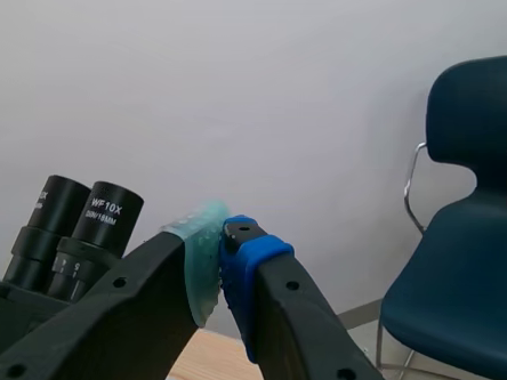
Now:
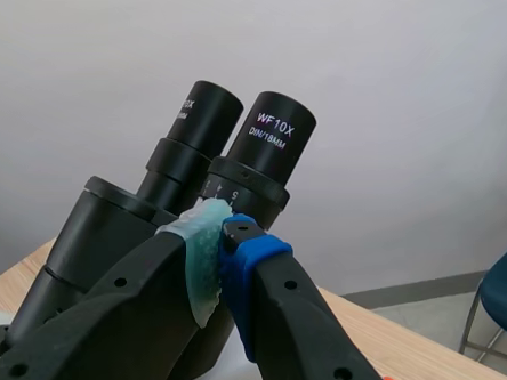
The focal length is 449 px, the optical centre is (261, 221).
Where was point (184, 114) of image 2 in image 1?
[40, 204]
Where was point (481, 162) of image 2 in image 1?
[366, 199]
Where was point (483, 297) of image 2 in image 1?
[385, 321]
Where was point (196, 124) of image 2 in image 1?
[52, 212]
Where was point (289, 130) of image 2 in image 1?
[118, 209]
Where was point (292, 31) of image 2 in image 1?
[175, 104]
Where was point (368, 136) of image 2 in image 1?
[262, 189]
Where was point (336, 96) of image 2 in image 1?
[226, 157]
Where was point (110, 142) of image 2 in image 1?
[8, 229]
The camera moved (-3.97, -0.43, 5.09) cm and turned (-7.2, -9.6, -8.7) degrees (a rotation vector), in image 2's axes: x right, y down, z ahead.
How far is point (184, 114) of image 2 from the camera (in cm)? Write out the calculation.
Match in image 1: (40, 204)
Lens distortion: small
Without the rotation = (40, 204) rotated by (7.2, 9.6, 8.7) degrees = (133, 124)
Shift in x = 133 − 184 = -51 px
Pixels from centre = 133 − 261 = -128 px
Depth = (focal length × move right − pixels from centre × move ahead) / shift = (449 × (-3.97) − (-128) × 5.09) / (-51) = (-1782.53 − (-651.52)) / (-51) = -1131.01 / (-51) = 22.2 cm
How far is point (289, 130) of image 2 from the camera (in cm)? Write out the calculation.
Match in image 1: (118, 209)
Lens distortion: small
Without the rotation = (118, 209) rotated by (7.2, 9.6, 8.7) degrees = (203, 138)
Shift in x = 203 − 289 = -86 px
Pixels from centre = 203 − 261 = -58 px
Depth = (focal length × move right − pixels from centre × move ahead) / shift = (449 × (-3.97) − (-58) × 5.09) / (-86) = (-1782.53 − (-295.22)) / (-86) = -1487.31 / (-86) = 17.3 cm
